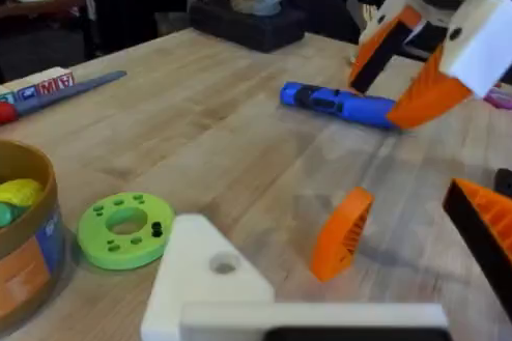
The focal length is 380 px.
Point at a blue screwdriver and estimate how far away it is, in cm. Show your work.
Pixel: (343, 103)
Edge pixels: (338, 117), (342, 90)
Size in the image = √((342 - 338)² + (117 - 90)²) = 27 px
Actual size ≈ 4.2 cm
Distance from the camera = focal length · actual size / size in the image = 380 · 4.2 / 27 = 59.1 cm
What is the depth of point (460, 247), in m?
0.40
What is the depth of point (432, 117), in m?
0.27
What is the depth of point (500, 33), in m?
0.23
